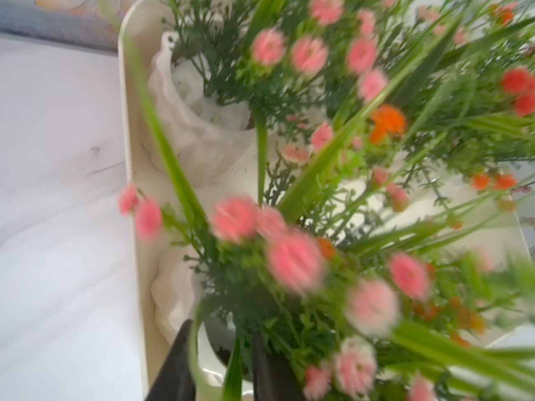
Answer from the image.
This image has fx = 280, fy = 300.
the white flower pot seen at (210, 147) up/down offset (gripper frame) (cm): 3.0 up
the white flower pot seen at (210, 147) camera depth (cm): 16.1
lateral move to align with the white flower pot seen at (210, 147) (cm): 1.0 to the left
